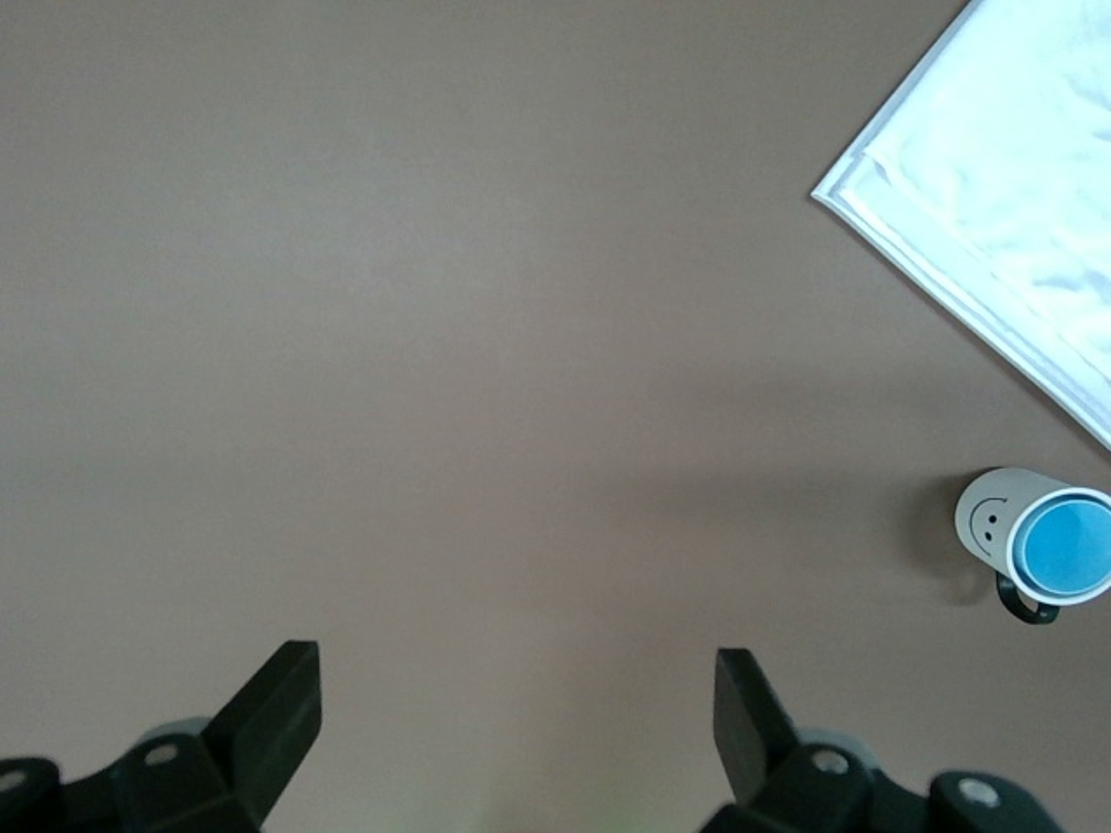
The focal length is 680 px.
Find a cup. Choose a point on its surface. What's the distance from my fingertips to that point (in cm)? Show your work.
Where the fingertips would meet: pixel (518, 678), depth ~ 16.4 cm
Cup: pixel (1038, 528), depth ~ 51.9 cm
Forward = object depth - fingertip depth = 51.9 - 16.4 = 35.5 cm
Right of the fingertips ~ 38.3 cm
Down from the fingertips ~ 1.9 cm
Straight-line distance = sqrt(forward**2 + right**2 + down**2) = sqrt(35.5**2 + 38.3**2 + 1.9**2) = 52.3 cm
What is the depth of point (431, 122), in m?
0.549
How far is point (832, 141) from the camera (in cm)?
55.4
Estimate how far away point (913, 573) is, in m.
0.611
